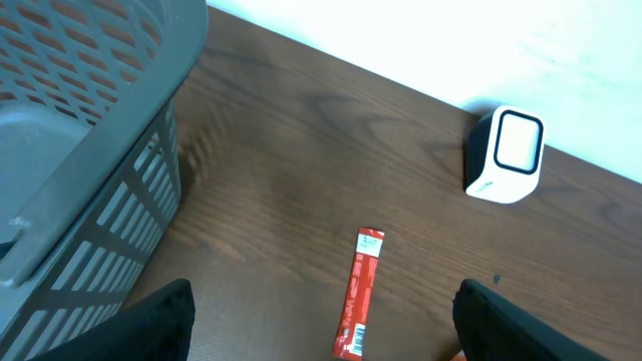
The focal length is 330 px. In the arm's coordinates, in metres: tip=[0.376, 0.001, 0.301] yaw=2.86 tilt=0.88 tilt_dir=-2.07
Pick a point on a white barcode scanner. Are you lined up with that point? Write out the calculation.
White barcode scanner: pixel (505, 146)
Where the gripper would land, going straight down: (253, 311)
Error right in the picture ~ 0.320 m
Error up in the picture ~ 0.217 m
Picture right, in the arm's axes = (cos(yaw), sin(yaw)) = (cos(2.86), sin(2.86)) = (-0.961, 0.278)
Picture up, in the arm's axes = (-sin(yaw), cos(yaw)) = (-0.278, -0.961)
Move = error right * picture right + error up * picture up = 0.320 * (-0.961, 0.278) + 0.217 * (-0.278, -0.961) = (-0.368, -0.120) m
Target = tip + move = (0.376, 0.001) + (-0.368, -0.120) = (0.008, -0.119) m
Length of the move = sqrt((-0.368)**2 + (-0.120)**2) = 0.387 m
Lined up (within 0.02 m)? 0.387 >= 0.02, so no
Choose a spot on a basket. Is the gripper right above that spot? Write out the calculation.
Basket: pixel (98, 55)
Where the gripper would land, going straight down: (253, 311)
Error right in the picture ~ -0.145 m
Error up in the picture ~ 0.177 m
Picture right, in the arm's axes = (cos(yaw), sin(yaw)) = (cos(2.86), sin(2.86)) = (-0.961, 0.278)
Picture up, in the arm's axes = (-sin(yaw), cos(yaw)) = (-0.278, -0.961)
Move = error right * picture right + error up * picture up = -0.145 * (-0.961, 0.278) + 0.177 * (-0.278, -0.961) = (0.090, -0.210) m
Target = tip + move = (0.376, 0.001) + (0.090, -0.210) = (0.466, -0.209) m
Length of the move = sqrt(0.090**2 + (-0.210)**2) = 0.228 m
Lined up (within 0.02 m)? 0.228 >= 0.02, so no
